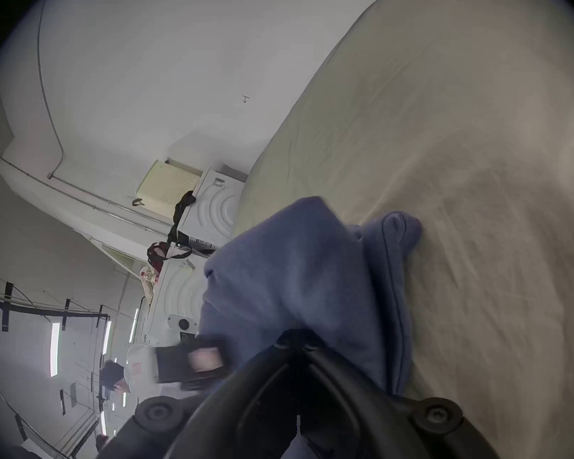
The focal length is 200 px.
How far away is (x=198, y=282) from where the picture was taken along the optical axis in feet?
3.53

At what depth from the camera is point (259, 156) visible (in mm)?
1372

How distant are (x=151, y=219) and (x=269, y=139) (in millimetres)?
1543

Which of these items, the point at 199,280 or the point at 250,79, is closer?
the point at 250,79

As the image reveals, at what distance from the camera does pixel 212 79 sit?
910 millimetres

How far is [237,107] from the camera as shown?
1.07m

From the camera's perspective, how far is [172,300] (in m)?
0.97

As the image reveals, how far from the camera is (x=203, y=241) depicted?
46.92 inches

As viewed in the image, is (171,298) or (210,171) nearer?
(171,298)

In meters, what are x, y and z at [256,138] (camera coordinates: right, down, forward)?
(-0.211, -0.611, 1.274)

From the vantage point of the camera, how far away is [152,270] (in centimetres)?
114.8

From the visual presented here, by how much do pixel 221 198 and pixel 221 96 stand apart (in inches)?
26.67

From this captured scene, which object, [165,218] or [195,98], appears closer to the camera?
[195,98]

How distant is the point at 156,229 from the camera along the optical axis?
1869mm

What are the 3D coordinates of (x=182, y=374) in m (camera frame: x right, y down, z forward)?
(-0.099, 0.130, 0.137)

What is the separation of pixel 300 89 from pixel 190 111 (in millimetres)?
742

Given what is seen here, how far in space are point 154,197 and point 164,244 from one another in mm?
504

